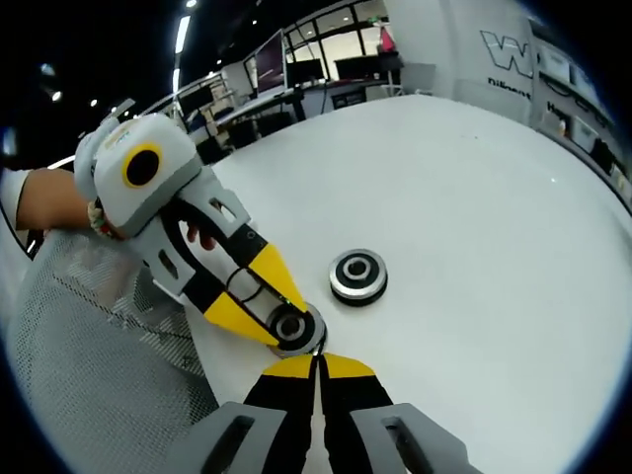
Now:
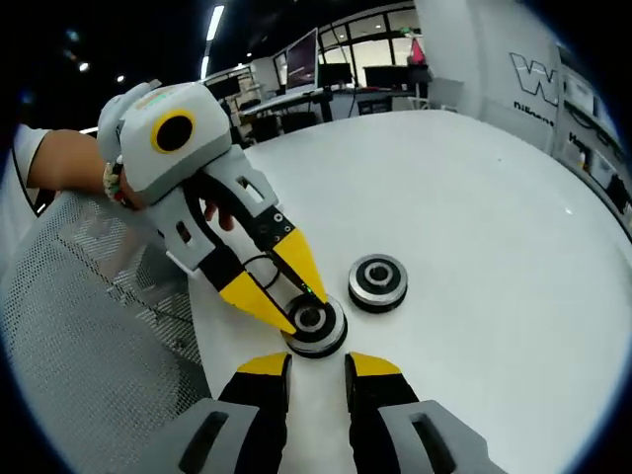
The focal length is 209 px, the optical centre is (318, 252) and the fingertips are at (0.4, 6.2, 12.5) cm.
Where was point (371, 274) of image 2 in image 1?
[350, 269]
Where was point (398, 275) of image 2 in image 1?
[376, 267]
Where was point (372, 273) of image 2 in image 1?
[351, 268]
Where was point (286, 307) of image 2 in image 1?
[268, 319]
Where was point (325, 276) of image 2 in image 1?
[302, 284]
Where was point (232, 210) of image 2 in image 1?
[209, 232]
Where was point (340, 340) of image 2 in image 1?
[321, 343]
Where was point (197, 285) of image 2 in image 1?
[188, 306]
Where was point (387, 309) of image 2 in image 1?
[369, 301]
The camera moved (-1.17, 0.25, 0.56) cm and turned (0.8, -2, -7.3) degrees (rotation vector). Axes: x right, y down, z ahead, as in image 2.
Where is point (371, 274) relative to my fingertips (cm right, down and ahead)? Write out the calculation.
In image 1: (350, 269)
Lens distortion: too large to triangulate
Depth ≈ 14.0 cm
Right of the camera ≈ 3.7 cm
Down from the camera ≈ 1.5 cm
Offset = (right, down, depth) − fingertips = (3.7, 1.5, 14.0) − (0.4, 6.2, 12.5) = (3.3, -4.7, 1.5) cm
Is that point where the fingertips would close? no
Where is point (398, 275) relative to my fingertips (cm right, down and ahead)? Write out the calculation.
In image 1: (376, 267)
Lens distortion: too large to triangulate
Depth ≈ 13.6 cm
Right of the camera ≈ 5.5 cm
Down from the camera ≈ 1.6 cm
Offset = (right, down, depth) − fingertips = (5.5, 1.6, 13.6) − (0.4, 6.2, 12.5) = (5.1, -4.6, 1.1) cm
Is that point where the fingertips would close? no
